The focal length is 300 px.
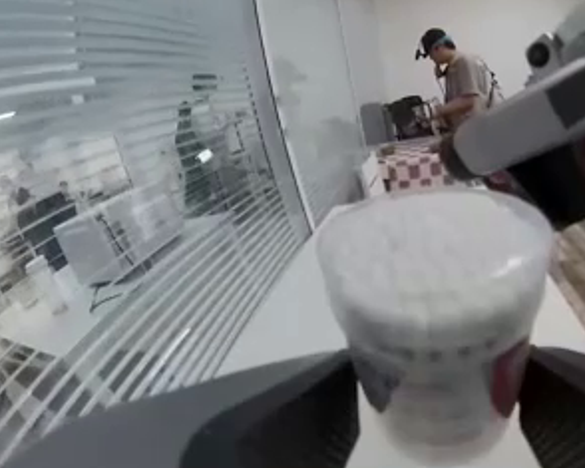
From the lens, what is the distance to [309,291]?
0.674 metres

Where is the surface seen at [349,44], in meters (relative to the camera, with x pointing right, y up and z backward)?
(0.273, 1.194, -1.701)

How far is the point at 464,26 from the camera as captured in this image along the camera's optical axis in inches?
105.91

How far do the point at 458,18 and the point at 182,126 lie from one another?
3785 millimetres

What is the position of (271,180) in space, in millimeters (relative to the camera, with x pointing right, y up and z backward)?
(-58, 140, -827)

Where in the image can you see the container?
[436, 311]

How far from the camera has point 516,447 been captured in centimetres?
22.4

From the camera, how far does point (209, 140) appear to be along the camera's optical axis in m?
0.635

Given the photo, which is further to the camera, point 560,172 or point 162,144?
point 162,144

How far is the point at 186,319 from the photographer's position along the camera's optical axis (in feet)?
1.733

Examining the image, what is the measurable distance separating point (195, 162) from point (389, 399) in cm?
59.2

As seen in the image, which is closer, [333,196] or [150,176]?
[150,176]

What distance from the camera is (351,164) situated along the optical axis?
1.487 m

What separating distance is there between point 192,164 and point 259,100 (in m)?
0.315

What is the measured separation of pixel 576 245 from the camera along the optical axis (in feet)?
4.185

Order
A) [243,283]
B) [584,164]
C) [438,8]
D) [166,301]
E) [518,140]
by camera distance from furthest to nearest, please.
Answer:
[438,8]
[243,283]
[166,301]
[584,164]
[518,140]

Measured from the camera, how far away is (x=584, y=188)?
0.386 ft
